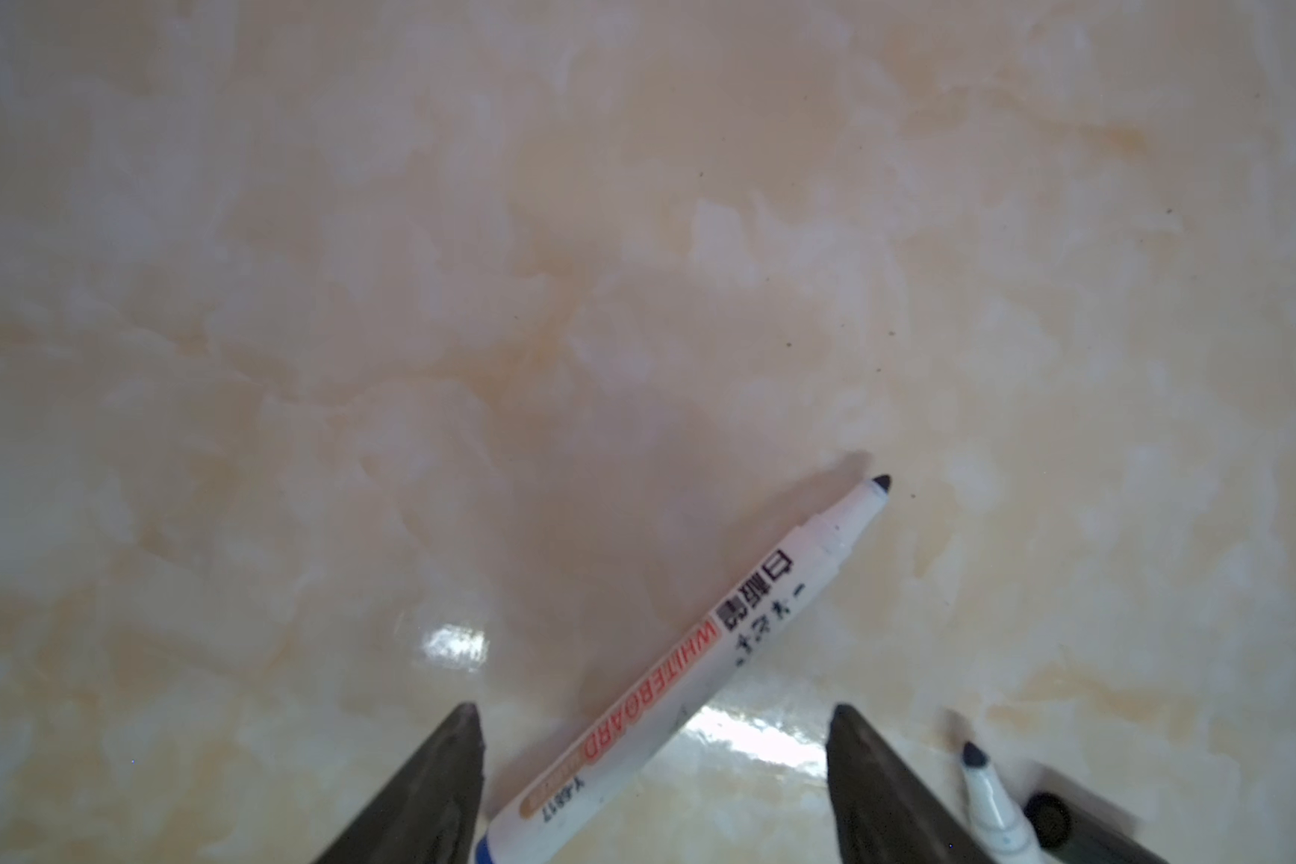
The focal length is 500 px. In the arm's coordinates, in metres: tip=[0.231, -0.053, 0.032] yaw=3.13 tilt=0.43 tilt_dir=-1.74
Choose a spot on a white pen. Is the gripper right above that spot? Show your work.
White pen: pixel (746, 620)
Spot straight below the gripper: (639, 685)
Error right in the image ≈ 0.023 m
Error up in the image ≈ 0.014 m
Image right, in the arm's axes = (cos(yaw), sin(yaw)) = (cos(3.13), sin(3.13)) = (-1.000, 0.012)
Image up, in the arm's axes = (-sin(yaw), cos(yaw)) = (-0.012, -1.000)
Move = error right × image right + error up × image up = 0.023 × (-1.000, 0.012) + 0.014 × (-0.012, -1.000) = (-0.023, -0.014) m
Target = tip + move = (0.231, -0.053) + (-0.023, -0.014) = (0.208, -0.067) m
Distance to move = √((-0.023)² + (-0.014)²) = 0.027 m
Lined up (within 0.02 m)? 0.027 ≥ 0.02, so no
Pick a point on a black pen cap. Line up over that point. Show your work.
Black pen cap: pixel (1079, 841)
Spot straight below the gripper: (639, 685)
Error right in the image ≈ 0.106 m
Error up in the image ≈ -0.040 m
Image right, in the arm's axes = (cos(yaw), sin(yaw)) = (cos(3.13), sin(3.13)) = (-1.000, 0.012)
Image up, in the arm's axes = (-sin(yaw), cos(yaw)) = (-0.012, -1.000)
Move = error right × image right + error up × image up = 0.106 × (-1.000, 0.012) + (-0.040) × (-0.012, -1.000) = (-0.106, 0.041) m
Target = tip + move = (0.231, -0.053) + (-0.106, 0.041) = (0.125, -0.012) m
Distance to move = √((-0.106)² + 0.041²) = 0.114 m
Lined up before the move (within 0.02 m)? 0.114 ≥ 0.02, so no
